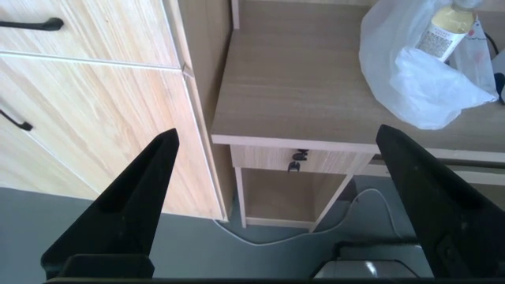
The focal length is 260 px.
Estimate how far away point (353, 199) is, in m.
1.18
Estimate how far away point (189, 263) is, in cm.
103.8
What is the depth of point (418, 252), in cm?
105.6
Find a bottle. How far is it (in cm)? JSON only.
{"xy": [453, 20], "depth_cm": 45.3}
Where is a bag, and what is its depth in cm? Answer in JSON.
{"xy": [424, 90], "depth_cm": 42.4}
